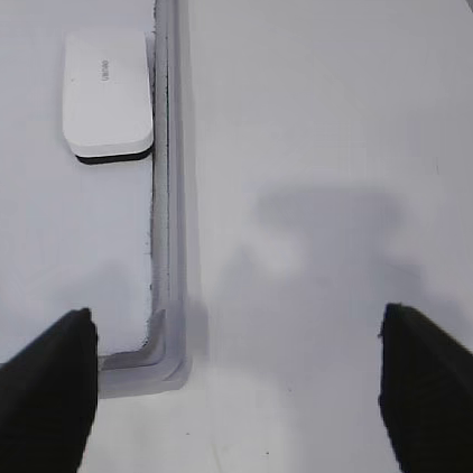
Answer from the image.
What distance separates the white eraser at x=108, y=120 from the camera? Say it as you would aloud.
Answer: Three hundred ninety-five millimetres.
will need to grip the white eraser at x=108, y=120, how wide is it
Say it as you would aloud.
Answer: Sixty-four millimetres.
